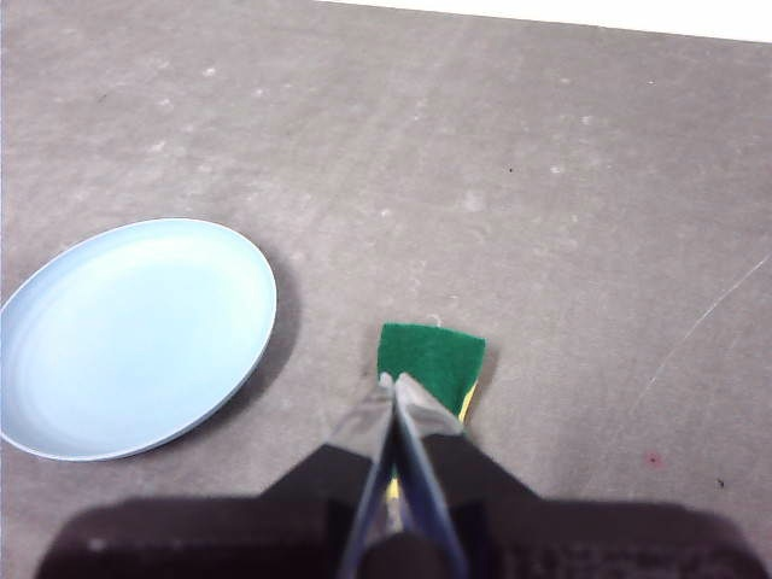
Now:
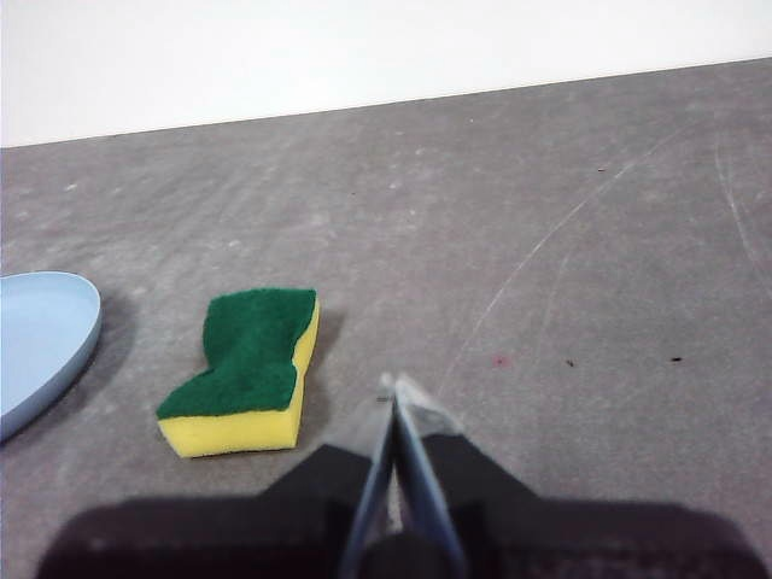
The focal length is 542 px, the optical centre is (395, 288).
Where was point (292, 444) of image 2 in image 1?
hidden
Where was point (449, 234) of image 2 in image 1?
[613, 266]
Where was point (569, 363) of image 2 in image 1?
[720, 483]
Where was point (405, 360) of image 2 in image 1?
[559, 428]
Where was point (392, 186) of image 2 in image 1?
[554, 170]
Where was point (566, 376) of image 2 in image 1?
[715, 499]
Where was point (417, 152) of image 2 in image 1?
[585, 121]
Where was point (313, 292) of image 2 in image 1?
[482, 340]
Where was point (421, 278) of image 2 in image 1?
[580, 322]
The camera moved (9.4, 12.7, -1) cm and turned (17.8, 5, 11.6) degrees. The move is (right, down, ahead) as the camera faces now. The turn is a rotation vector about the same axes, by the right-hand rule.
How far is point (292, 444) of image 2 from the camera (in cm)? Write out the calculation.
Match in image 1: hidden, so can't triangulate
Depth by eye ≈ 27.1 cm
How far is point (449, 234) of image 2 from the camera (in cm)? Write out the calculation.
Match in image 1: (613, 266)
Lens distortion: small
Without the rotation = (613, 266) rotated by (-17.8, -5, -11.6) degrees = (573, 396)
Parallax in y = 396 - 234 = 162 px
Pixels from centre = 396 - 288 = 108 px
Depth = (focal length · move down - pixels from centre · move ahead) / parallax = (542 · 12.7 - 108 · (-1)) / 162 = (6883.4 - (-108)) / 162 = 6991.4 / 162 = 43.2 cm
